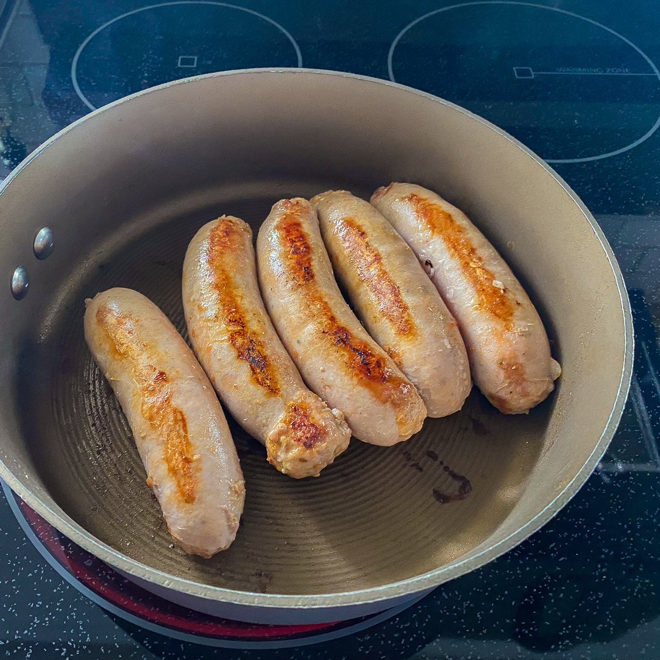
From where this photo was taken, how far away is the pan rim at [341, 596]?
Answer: 27.1 cm.
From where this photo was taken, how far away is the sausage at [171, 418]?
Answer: 34.1 cm.
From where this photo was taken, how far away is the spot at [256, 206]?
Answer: 47.5 cm.
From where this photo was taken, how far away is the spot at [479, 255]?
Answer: 38.9 cm.
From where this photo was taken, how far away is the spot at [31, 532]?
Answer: 35.2 cm.
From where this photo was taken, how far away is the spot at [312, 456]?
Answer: 34.0 cm.
